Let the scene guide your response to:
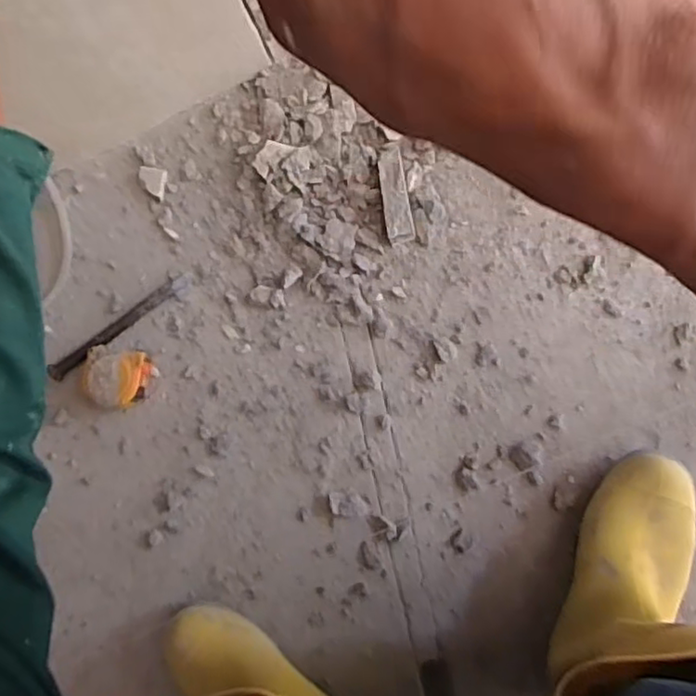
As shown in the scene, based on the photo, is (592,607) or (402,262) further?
(402,262)

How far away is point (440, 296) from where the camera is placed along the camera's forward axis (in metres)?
0.644

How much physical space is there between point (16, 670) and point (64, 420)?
468mm

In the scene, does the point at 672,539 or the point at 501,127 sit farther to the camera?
the point at 672,539

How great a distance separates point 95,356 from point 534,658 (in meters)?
0.532

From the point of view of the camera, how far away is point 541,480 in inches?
24.94

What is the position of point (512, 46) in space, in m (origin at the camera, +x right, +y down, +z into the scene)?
(0.040, -0.073, 0.157)

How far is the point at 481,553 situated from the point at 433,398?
16.2cm

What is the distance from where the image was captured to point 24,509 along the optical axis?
32.8cm

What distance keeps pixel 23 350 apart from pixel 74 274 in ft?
1.306

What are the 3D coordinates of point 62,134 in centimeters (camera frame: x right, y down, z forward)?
(-26.8, -20.1, 60.8)

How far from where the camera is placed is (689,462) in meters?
0.625

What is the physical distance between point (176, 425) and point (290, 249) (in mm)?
217

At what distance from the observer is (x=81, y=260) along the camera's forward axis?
69.0 centimetres

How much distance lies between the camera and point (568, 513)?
0.634 m

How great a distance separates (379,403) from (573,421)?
191mm

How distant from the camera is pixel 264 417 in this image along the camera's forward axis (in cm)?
66.4

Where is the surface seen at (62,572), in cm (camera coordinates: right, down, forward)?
(-31.2, 24.5, 70.9)

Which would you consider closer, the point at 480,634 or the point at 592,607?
the point at 592,607

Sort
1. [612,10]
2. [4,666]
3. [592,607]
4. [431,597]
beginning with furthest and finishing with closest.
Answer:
[431,597] > [592,607] > [4,666] > [612,10]

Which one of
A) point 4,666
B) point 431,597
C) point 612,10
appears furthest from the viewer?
point 431,597

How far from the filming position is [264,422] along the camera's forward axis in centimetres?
66.5

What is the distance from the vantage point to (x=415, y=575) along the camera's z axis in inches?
25.49
